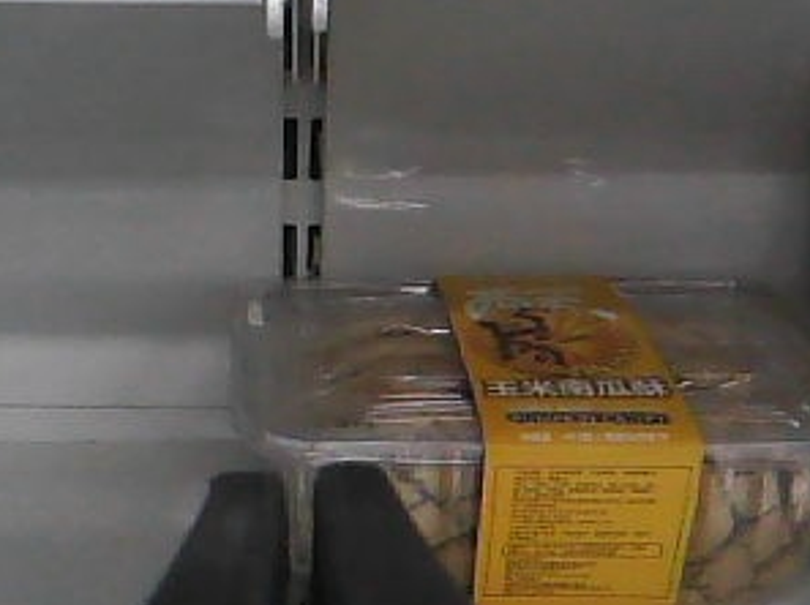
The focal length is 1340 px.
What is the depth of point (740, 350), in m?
0.53
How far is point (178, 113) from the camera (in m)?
0.58
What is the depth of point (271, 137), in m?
0.59
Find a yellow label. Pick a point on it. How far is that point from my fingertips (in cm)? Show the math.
Where the fingertips would meet: pixel (289, 565), depth ≈ 12.0 cm
Yellow label: pixel (585, 418), depth ≈ 46.3 cm
Ahead = object depth − fingertip depth = 46.3 − 12.0 = 34.3 cm
Right of the fingertips ≈ 10.2 cm
Down from the fingertips ≈ 3.5 cm
Straight-line distance = √(ahead² + right² + down²) = √(34.3² + 10.2² + 3.5²) = 36.0 cm
